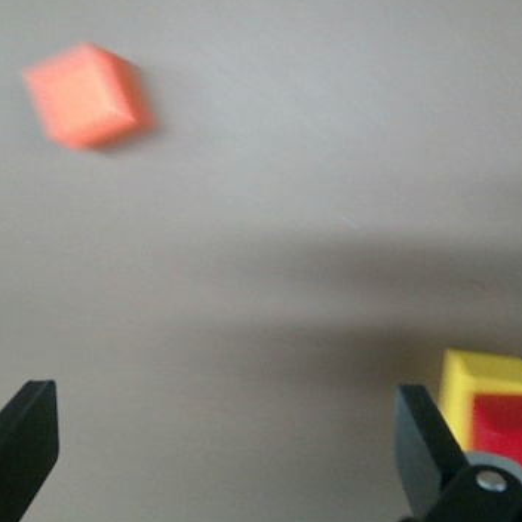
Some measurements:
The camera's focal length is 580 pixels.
Prompt: How far should the end effector advance along its axis to be level with the yellow cube located at (472, 372)?
A. 18.0 centimetres
B. 35.5 centimetres
C. 70.2 centimetres
Response: A

Prompt: With respect to the gripper, is the yellow cube located at (472, 372) located on the left or on the right?
A. left
B. right
Response: B

